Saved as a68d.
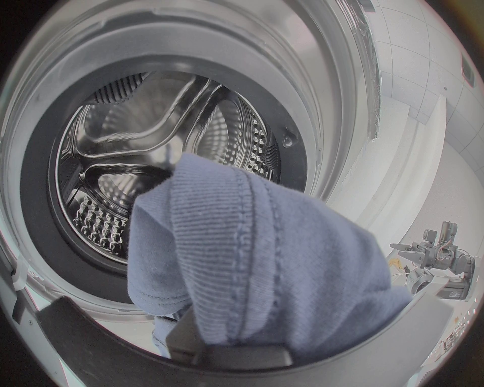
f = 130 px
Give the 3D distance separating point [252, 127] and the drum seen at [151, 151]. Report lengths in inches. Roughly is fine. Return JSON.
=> {"value_in": 11}
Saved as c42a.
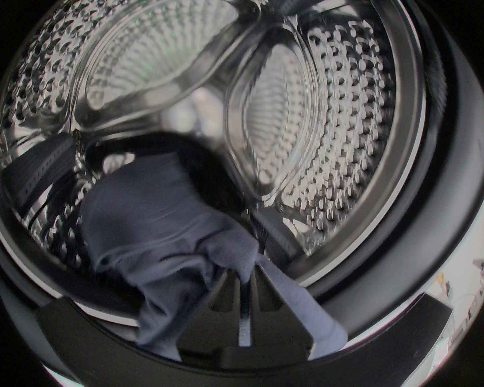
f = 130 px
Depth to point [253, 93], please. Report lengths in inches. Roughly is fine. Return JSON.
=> {"value_in": 7}
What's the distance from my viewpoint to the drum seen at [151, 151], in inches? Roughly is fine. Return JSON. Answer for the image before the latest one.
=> {"value_in": 10}
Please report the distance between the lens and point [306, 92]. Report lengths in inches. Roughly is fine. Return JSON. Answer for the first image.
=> {"value_in": 3}
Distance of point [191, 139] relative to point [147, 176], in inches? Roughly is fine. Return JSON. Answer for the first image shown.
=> {"value_in": 6}
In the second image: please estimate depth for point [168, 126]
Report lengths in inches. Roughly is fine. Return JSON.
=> {"value_in": 7}
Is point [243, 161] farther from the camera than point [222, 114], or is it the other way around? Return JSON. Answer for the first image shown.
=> {"value": "point [243, 161]"}
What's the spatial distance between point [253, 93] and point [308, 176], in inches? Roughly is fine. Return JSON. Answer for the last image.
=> {"value_in": 8}
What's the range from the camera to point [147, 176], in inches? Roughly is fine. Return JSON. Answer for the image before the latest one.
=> {"value_in": 12}
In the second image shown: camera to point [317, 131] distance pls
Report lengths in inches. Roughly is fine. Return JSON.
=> {"value_in": 10}
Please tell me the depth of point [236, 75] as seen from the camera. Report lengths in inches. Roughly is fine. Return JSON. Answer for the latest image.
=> {"value_in": 6}
